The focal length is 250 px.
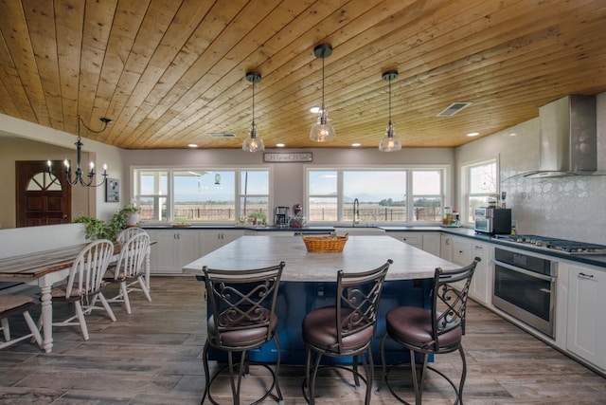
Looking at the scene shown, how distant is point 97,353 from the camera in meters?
2.30

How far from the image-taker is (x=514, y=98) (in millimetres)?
2648

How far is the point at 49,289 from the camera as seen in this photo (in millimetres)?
2332

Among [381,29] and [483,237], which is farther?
[483,237]

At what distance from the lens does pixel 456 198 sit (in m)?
4.89

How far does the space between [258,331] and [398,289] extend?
1.17 m

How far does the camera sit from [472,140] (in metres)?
4.44

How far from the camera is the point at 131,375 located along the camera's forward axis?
201 cm

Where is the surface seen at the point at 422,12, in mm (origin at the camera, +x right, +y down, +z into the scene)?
(701, -1108, 1469)

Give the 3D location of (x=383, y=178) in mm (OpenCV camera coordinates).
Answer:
(1665, -487, 5164)

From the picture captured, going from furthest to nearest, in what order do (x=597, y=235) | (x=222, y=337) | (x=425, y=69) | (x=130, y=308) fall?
1. (x=130, y=308)
2. (x=597, y=235)
3. (x=425, y=69)
4. (x=222, y=337)

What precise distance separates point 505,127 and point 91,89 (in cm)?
518

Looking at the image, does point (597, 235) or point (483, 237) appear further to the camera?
point (483, 237)

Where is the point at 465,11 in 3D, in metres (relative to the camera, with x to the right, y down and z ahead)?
(0.95, -1.11, 1.46)

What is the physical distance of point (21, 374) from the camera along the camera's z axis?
6.59 ft

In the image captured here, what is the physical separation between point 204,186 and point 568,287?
551cm

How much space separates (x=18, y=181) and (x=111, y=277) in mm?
3386

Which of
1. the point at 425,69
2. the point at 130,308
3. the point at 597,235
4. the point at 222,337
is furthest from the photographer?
the point at 130,308

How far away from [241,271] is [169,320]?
2.26 metres

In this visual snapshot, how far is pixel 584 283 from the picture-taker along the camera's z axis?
2090 millimetres

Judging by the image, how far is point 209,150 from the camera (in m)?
5.14

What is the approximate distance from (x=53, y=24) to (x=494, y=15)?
2.71 meters

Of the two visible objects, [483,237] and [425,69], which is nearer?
[425,69]
